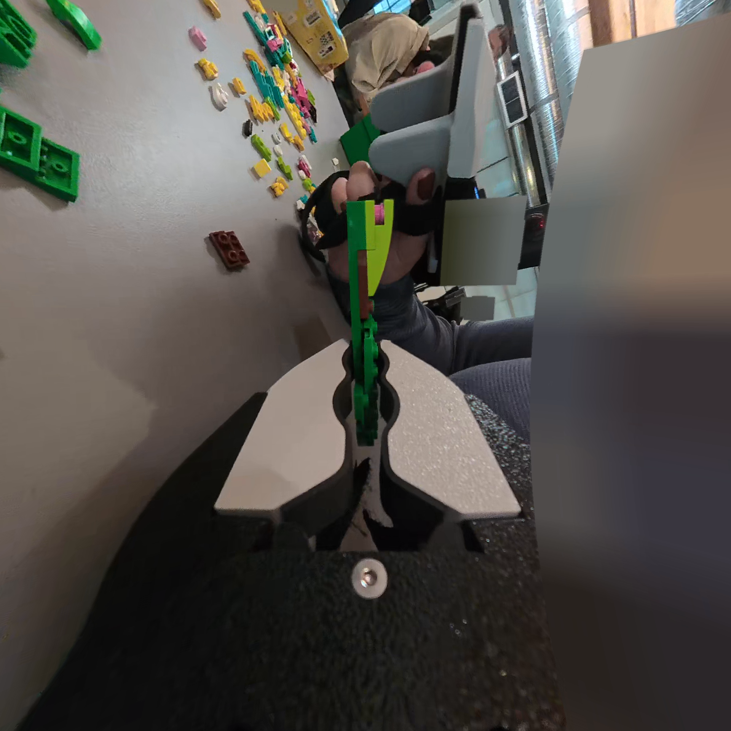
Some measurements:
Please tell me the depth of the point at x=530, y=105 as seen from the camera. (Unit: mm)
About 4477 millimetres

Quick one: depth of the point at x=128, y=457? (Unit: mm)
About 80 millimetres

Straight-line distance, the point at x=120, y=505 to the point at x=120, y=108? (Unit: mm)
About 141 millimetres

